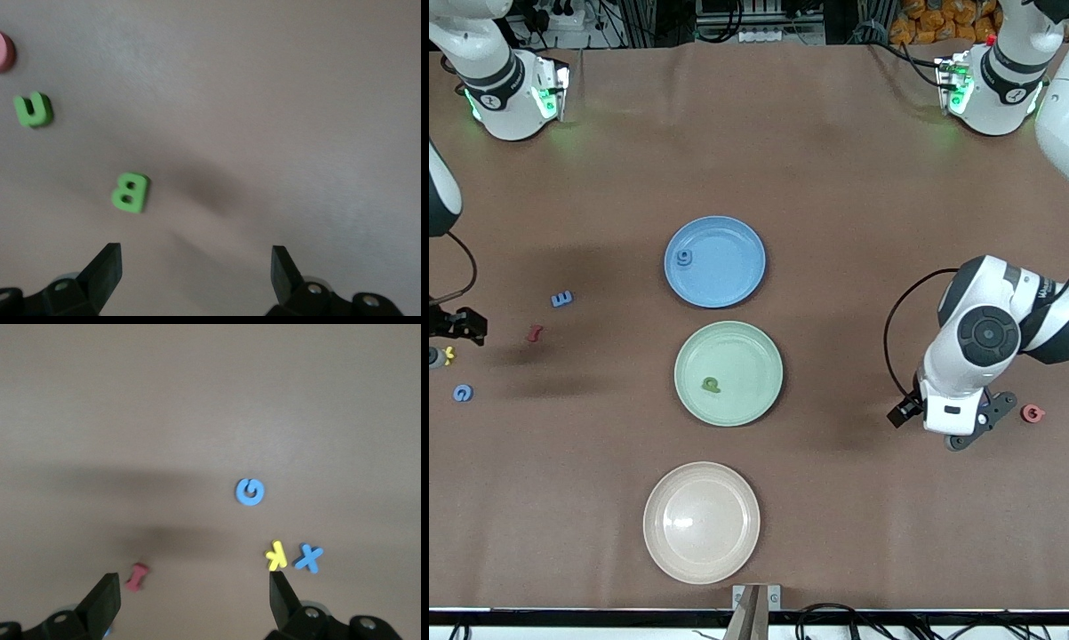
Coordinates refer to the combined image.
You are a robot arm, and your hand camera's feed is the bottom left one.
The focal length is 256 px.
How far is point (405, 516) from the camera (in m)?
0.31
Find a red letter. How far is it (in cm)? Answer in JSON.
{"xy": [137, 576], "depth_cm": 29.6}
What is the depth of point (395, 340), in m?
0.29
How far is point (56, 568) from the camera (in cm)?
30.0
